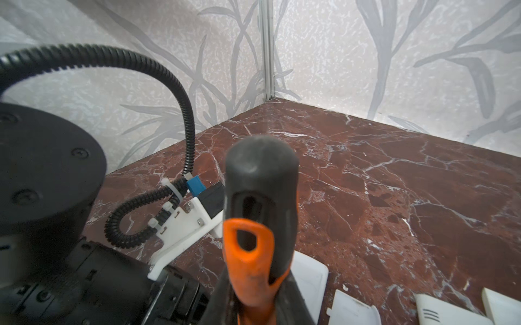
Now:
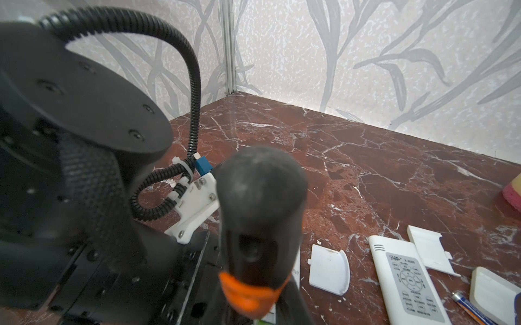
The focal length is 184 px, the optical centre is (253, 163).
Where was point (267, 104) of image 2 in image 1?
[305, 110]
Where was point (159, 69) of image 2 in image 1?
[199, 81]
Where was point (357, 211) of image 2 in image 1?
[403, 253]
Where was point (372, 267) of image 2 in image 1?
out of view
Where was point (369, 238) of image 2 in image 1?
[418, 296]
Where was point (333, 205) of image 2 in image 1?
[370, 241]
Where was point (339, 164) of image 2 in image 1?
[385, 186]
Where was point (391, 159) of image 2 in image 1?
[465, 185]
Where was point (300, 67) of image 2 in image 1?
[344, 69]
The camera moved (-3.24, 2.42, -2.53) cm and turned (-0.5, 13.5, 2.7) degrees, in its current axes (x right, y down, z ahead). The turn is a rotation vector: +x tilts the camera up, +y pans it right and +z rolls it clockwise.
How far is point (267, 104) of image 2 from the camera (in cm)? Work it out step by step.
Match in image 1: (305, 110)
Lens distortion: small
Without the rotation = (305, 110) rotated by (0.5, -13.5, -2.7) degrees = (258, 109)
Disparity in x = 258 - 267 = -9 px, too small to triangulate
Depth: about 63.8 cm
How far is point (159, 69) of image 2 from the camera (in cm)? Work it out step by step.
Match in image 1: (199, 81)
Lens distortion: small
Without the rotation = (199, 81) rotated by (0.5, -13.5, -2.7) degrees = (143, 74)
Disparity in x = 143 - 159 = -16 px
Pixels from centre = 143 - 253 = -110 px
Depth = (focal length * move right - pixels from centre * move ahead) / disparity = (184 * (-3.24) - (-110) * (-2.53)) / (-16) = (-596.16 - 278.3) / (-16) = -874.46 / (-16) = 54.7 cm
